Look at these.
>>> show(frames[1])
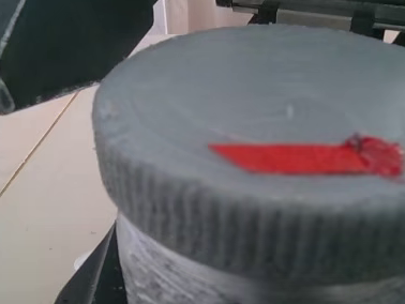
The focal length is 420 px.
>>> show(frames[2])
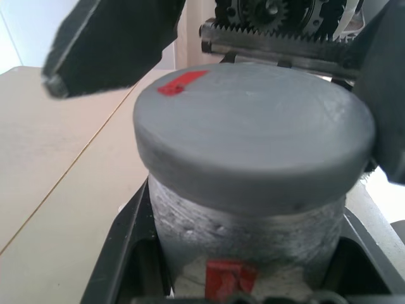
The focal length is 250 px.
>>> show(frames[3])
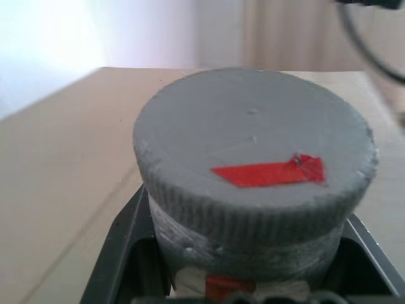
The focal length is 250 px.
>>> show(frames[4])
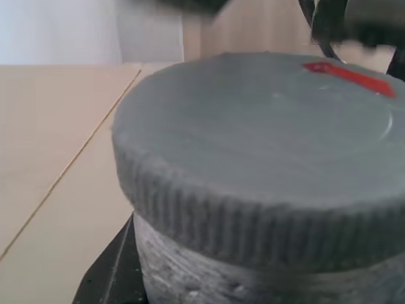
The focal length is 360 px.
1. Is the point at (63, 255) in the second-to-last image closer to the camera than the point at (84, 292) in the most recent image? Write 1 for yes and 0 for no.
0
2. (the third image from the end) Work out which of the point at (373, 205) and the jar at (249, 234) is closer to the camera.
jar at (249, 234)
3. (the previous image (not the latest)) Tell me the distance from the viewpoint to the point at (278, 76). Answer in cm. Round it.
7
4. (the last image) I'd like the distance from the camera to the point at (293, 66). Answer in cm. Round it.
7
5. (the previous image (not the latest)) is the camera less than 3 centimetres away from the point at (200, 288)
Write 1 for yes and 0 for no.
0
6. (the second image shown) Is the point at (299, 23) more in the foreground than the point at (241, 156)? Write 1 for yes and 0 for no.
0
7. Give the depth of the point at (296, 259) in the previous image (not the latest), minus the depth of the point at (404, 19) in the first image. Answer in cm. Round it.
-4
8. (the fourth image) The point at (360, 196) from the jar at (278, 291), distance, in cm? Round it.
2
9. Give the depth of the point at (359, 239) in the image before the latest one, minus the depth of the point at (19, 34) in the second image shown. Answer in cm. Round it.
-67
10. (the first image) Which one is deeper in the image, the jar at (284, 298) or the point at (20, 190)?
point at (20, 190)
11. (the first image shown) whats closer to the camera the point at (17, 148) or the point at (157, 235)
point at (157, 235)
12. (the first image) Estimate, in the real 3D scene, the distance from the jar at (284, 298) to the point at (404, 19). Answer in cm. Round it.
8
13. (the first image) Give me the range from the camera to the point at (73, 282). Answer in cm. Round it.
7
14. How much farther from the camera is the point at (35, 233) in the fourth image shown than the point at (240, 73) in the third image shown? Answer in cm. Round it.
25
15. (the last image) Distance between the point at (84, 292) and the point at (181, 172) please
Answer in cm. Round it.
3
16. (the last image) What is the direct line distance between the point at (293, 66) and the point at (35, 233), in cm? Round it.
32
